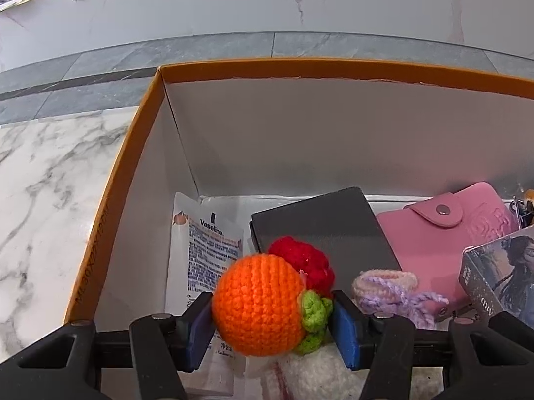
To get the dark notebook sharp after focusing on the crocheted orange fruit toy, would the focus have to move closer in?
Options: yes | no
no
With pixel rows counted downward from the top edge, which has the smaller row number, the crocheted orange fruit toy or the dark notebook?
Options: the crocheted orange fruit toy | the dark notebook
the dark notebook
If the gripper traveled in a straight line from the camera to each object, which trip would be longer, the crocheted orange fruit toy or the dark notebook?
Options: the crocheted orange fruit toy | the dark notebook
the dark notebook
